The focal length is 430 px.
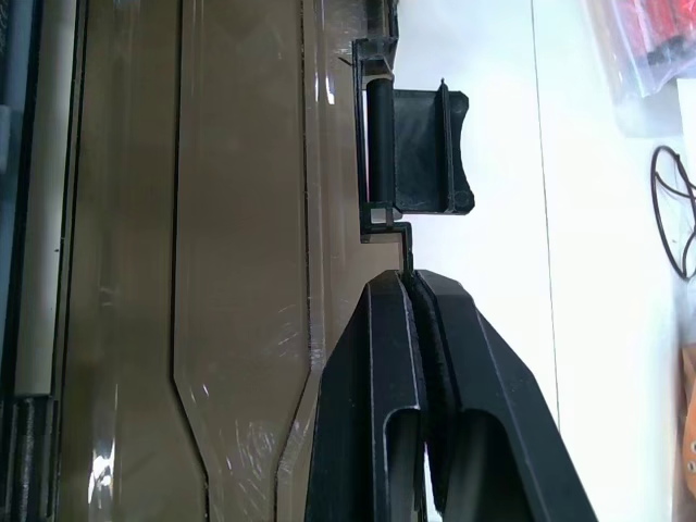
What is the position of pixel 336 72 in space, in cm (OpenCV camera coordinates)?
(-0.2, -5.3, 11.9)

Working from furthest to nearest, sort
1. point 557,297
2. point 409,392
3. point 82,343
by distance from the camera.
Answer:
point 557,297
point 82,343
point 409,392

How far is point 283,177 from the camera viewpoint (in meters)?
0.12

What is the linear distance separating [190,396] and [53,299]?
0.04 m

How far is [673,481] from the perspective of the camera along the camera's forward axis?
1.091ft

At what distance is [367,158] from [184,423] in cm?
7.9

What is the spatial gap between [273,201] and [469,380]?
7.4 cm

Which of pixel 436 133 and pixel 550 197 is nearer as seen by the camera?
pixel 436 133

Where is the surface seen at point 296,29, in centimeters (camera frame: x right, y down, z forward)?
(-1.3, -6.6, 12.2)

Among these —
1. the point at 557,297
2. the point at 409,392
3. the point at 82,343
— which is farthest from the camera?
the point at 557,297

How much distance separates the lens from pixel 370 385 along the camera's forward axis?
0.06m

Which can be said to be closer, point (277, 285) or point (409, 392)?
point (409, 392)

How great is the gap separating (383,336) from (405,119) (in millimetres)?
66

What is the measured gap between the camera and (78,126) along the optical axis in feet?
0.38

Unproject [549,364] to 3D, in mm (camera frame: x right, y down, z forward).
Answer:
(140, 70, 287)

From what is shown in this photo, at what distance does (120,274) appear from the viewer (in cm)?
10.9

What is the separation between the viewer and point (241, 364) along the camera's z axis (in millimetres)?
109

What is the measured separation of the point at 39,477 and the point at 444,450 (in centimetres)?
9.7

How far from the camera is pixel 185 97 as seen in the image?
4.62 inches

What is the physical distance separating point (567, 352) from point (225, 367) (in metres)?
0.28

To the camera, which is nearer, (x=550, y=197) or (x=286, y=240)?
(x=286, y=240)

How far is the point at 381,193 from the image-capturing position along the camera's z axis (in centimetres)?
10.8

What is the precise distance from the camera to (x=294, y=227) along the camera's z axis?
114 millimetres
